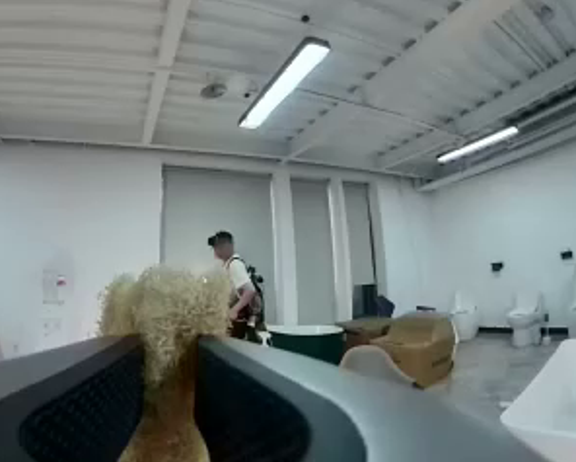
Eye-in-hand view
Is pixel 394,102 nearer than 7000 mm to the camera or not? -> yes
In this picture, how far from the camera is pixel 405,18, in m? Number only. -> 1.866
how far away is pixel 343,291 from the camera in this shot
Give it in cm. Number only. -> 427.9
